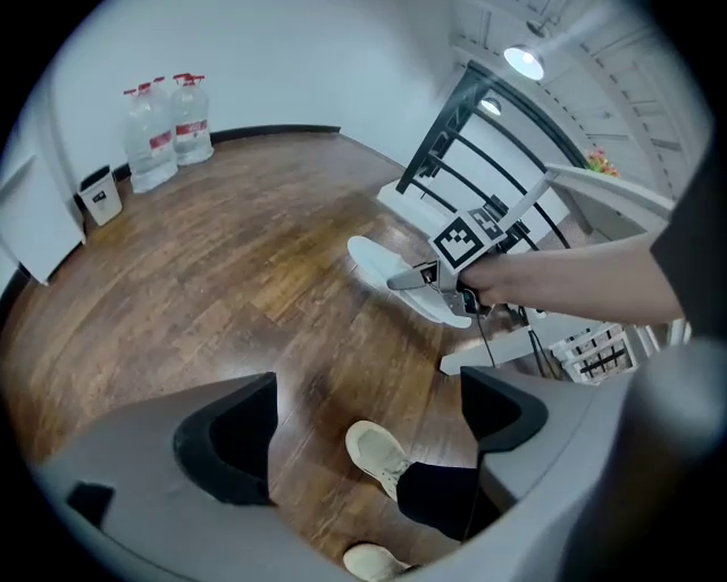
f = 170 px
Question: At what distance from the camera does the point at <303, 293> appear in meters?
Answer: About 0.511m.

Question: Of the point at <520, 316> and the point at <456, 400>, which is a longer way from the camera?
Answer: The point at <520, 316>.

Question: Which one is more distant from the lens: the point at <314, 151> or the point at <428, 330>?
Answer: The point at <314, 151>.

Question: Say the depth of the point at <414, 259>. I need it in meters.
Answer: About 0.849m.

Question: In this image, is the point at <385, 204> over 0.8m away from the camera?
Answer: Yes.

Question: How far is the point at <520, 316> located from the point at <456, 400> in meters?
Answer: About 1.135m.

